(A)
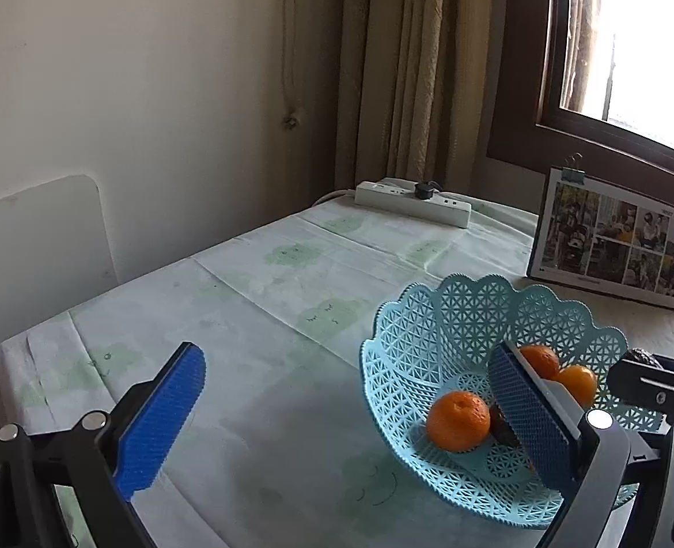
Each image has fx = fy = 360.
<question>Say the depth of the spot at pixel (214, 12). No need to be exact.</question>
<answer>around 51 centimetres</answer>
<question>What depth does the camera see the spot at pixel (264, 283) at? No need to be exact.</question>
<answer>around 35 centimetres</answer>
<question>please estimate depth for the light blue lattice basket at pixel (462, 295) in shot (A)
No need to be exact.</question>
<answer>around 28 centimetres</answer>
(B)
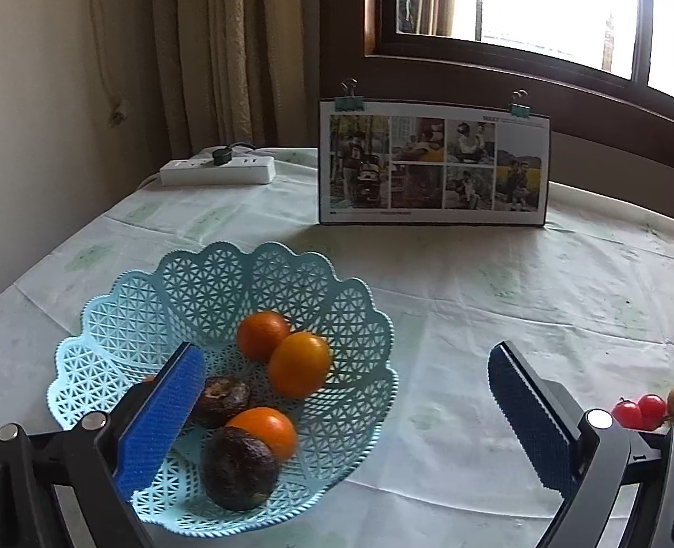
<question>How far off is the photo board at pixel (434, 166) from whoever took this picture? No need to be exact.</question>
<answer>around 38 centimetres</answer>
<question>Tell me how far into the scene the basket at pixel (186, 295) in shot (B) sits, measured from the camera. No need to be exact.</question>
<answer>around 27 centimetres</answer>
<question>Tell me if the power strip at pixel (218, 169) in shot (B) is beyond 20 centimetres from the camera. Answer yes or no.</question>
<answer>yes</answer>
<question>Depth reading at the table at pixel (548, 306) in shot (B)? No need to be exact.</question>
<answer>around 29 centimetres</answer>
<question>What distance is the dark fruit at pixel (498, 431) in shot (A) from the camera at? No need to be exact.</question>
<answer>around 19 centimetres</answer>
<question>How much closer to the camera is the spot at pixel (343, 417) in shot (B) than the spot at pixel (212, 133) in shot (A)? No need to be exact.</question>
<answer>45 centimetres</answer>
